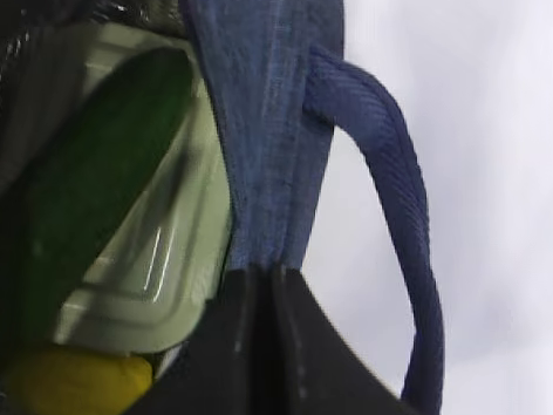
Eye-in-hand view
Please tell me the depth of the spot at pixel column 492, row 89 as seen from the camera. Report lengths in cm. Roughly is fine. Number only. 36
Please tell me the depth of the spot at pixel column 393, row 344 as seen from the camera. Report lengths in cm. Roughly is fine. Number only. 34
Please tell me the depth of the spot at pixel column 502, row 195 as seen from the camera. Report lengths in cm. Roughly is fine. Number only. 36
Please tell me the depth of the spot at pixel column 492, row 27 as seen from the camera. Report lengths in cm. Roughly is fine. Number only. 36
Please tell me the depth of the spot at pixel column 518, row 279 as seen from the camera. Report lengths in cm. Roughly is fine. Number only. 35
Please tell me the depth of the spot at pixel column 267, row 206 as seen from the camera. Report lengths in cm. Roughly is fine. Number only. 12
